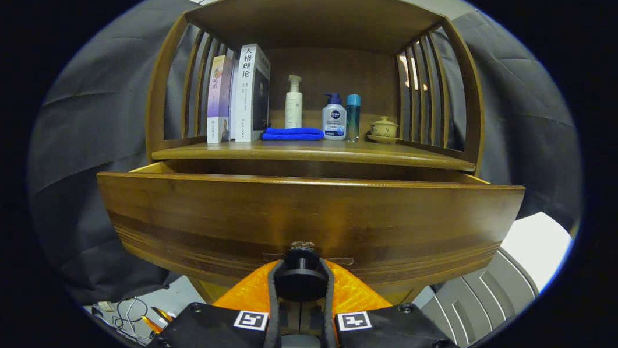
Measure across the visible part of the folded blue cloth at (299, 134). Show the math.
True span ≈ 13.6 cm
Edge pixels: (261, 134), (324, 134)
Apparent span = 324 − 261 = 63 px
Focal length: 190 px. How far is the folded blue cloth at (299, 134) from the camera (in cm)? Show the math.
Depth = focal length × true span ÷ apparent span = 190 × 13.6 ÷ 63 = 41.0 cm
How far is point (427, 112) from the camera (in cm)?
35.5
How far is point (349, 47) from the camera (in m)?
0.44
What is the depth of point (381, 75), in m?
0.47
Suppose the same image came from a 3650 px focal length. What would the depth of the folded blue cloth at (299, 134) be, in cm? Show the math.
Depth = focal length × true span ÷ apparent span = 3650 × 13.6 ÷ 63 = 787.9 cm
